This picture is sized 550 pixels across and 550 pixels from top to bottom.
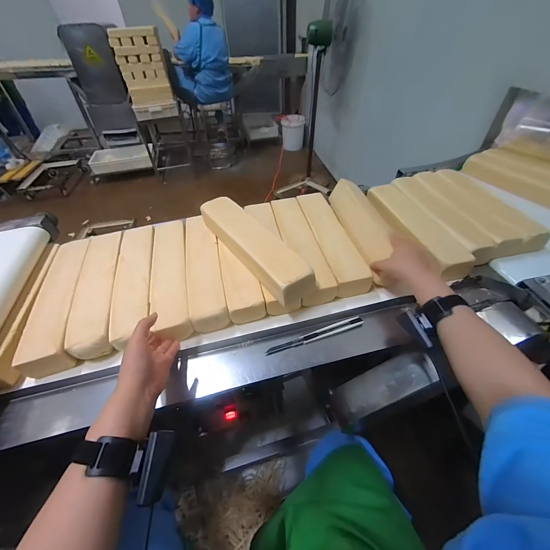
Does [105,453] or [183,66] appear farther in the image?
[183,66]

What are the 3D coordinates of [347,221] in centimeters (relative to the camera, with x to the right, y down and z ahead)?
(18.2, -13.3, 65.5)

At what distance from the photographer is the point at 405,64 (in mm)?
1268

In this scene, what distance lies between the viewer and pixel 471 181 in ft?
2.352

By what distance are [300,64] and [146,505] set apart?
9.149ft

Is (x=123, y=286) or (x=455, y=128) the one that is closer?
(x=123, y=286)

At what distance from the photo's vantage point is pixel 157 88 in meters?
1.873

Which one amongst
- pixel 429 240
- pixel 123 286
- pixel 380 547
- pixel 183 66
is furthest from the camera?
pixel 183 66

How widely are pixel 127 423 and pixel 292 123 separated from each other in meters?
2.757

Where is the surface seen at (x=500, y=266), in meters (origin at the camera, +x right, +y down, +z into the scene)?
(0.482, -0.018, 0.564)

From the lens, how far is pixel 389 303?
52.9 cm

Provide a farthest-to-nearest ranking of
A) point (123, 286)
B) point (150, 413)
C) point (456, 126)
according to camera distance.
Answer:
point (456, 126)
point (123, 286)
point (150, 413)

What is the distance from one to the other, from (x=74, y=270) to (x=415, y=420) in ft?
2.768

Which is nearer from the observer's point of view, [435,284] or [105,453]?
[105,453]

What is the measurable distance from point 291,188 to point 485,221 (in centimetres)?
179.0

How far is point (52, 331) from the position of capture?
473mm

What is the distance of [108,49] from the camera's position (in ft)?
6.121

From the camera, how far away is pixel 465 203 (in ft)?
2.182

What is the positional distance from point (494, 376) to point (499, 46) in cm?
122.1

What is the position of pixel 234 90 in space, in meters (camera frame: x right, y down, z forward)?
(-0.352, -1.598, 2.278)

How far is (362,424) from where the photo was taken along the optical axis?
2.266 feet

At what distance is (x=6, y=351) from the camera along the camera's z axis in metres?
0.451

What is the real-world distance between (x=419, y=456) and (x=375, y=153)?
67.82 inches
